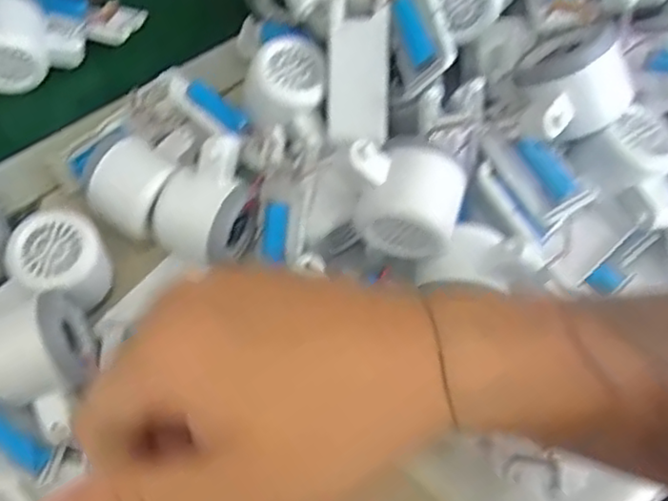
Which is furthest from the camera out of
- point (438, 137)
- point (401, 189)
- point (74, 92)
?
point (74, 92)

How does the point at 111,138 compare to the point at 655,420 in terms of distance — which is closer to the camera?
the point at 655,420

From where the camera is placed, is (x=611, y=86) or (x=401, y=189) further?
(x=611, y=86)

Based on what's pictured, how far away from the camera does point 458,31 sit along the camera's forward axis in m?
0.46

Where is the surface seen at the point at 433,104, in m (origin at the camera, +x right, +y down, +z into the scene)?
(0.060, -0.088, 0.417)

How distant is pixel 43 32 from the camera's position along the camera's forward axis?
0.50 m

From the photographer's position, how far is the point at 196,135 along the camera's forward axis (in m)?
0.46

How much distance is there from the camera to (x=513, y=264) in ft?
1.26

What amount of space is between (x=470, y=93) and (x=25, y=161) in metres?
0.31

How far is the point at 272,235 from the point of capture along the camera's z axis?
1.383 feet

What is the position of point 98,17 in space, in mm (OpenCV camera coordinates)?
(-188, -185, 520)

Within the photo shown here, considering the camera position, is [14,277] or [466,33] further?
[466,33]

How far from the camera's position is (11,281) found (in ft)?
1.27

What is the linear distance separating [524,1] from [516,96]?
0.312 ft

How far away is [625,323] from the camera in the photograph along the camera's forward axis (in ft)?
0.76

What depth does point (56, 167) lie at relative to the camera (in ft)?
1.52

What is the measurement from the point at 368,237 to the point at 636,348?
201 mm

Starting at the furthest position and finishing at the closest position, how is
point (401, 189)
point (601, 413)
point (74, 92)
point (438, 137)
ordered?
point (74, 92) > point (438, 137) > point (401, 189) > point (601, 413)

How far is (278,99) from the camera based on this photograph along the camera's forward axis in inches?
17.64

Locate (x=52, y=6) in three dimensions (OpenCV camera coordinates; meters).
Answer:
(-0.225, -0.195, 0.519)

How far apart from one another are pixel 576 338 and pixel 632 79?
27.9 cm

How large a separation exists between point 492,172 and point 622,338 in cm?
22.4

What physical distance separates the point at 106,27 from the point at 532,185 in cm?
34.3
